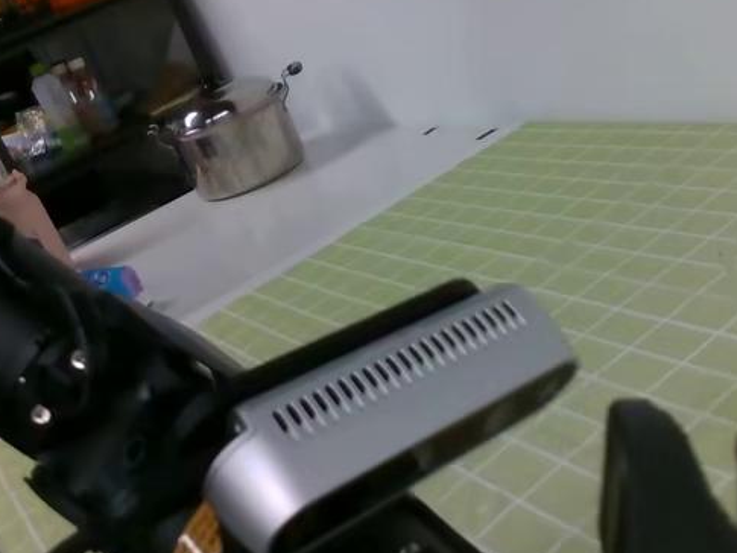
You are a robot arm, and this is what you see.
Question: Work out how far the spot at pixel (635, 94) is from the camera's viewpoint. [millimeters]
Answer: 1066 millimeters.

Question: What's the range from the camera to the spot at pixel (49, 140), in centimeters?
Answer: 203.3 centimeters.

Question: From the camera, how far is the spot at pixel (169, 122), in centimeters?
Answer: 149.5 centimeters.

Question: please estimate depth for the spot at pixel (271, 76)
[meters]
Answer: 1.756 meters.

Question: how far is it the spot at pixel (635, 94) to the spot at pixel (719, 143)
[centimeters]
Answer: 16.2 centimeters.

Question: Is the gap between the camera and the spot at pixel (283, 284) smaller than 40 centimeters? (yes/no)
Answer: No.

